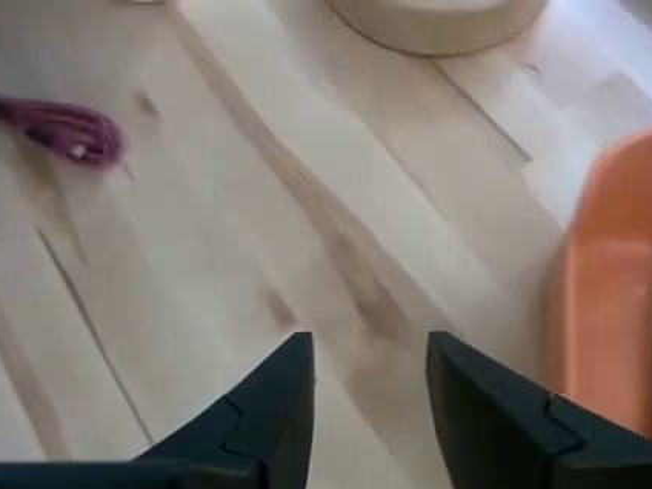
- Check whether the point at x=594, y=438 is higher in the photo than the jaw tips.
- No.
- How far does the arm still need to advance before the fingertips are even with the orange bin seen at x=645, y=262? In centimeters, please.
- Approx. 12.4 centimeters.
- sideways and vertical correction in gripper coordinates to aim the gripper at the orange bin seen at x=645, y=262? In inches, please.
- Shift 5.3 inches right and 0.8 inches down.
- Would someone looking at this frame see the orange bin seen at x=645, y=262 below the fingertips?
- No.
